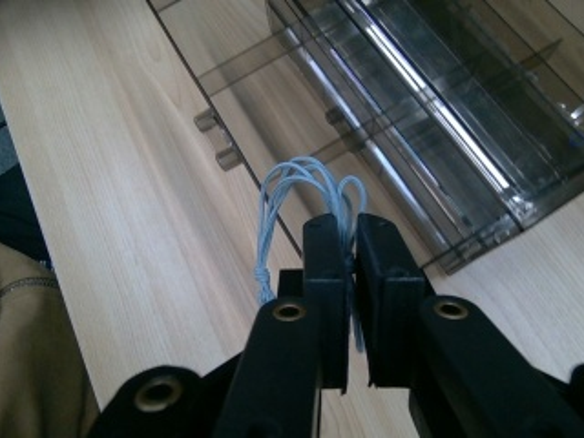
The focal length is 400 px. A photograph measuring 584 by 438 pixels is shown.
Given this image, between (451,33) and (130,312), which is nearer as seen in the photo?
(130,312)

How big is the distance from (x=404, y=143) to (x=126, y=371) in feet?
0.79

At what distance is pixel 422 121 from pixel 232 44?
164 mm

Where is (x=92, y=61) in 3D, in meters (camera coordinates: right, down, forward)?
(-0.161, -0.128, 0.327)

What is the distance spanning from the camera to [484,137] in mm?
276

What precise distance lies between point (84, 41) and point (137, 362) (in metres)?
0.26

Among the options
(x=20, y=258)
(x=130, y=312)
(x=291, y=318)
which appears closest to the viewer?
(x=291, y=318)

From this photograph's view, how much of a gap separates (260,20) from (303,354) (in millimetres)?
327

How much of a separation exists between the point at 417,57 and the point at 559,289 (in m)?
0.19

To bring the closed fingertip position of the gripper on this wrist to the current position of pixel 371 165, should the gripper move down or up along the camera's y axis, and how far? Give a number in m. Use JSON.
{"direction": "up", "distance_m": 0.045}

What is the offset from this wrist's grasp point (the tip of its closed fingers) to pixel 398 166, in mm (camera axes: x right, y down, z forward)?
(61, -43, 165)

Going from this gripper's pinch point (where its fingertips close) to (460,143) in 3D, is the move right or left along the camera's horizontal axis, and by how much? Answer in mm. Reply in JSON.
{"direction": "right", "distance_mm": 106}

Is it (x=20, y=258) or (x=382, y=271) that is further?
(x=20, y=258)

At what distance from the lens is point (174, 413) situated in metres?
0.05

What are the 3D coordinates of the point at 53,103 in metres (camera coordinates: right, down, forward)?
(-0.185, -0.091, 0.318)

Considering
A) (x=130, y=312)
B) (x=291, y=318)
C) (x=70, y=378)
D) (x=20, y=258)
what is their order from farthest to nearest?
(x=20, y=258) → (x=70, y=378) → (x=130, y=312) → (x=291, y=318)

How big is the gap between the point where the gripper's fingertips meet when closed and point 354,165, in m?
0.18

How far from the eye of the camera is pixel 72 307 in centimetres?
26.9

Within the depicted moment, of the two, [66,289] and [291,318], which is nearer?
[291,318]

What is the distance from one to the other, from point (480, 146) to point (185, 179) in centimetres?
21.2

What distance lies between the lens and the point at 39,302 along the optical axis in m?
0.30

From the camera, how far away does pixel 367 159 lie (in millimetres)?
281

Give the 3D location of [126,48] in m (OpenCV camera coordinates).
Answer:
(-0.134, -0.139, 0.328)

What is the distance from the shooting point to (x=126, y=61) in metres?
0.33

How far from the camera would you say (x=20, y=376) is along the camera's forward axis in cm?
26.5

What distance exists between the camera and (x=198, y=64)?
31.9 centimetres

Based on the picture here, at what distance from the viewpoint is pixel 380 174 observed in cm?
27.6
